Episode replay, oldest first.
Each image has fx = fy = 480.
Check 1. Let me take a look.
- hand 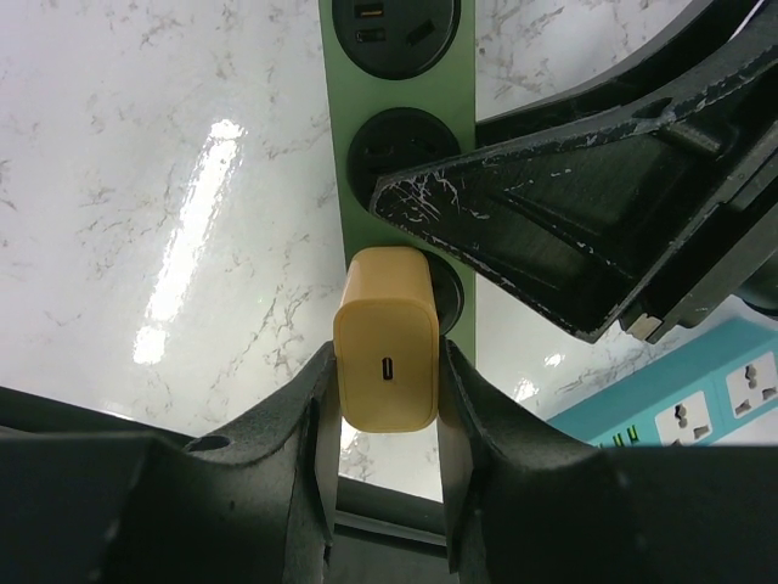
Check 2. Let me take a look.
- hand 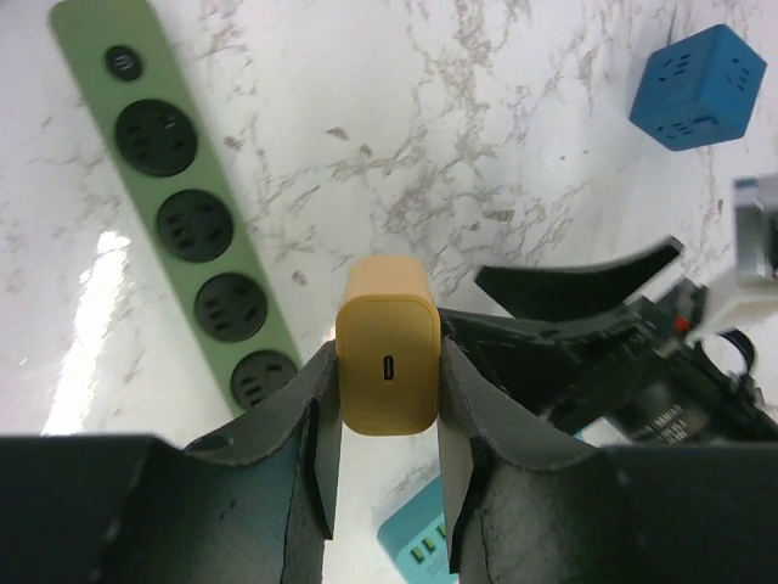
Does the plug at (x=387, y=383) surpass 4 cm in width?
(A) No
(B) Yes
(A) No
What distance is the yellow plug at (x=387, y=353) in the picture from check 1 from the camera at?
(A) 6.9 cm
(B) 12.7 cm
(B) 12.7 cm
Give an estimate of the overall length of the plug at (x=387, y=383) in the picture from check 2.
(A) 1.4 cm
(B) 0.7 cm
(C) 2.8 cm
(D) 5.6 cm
(D) 5.6 cm
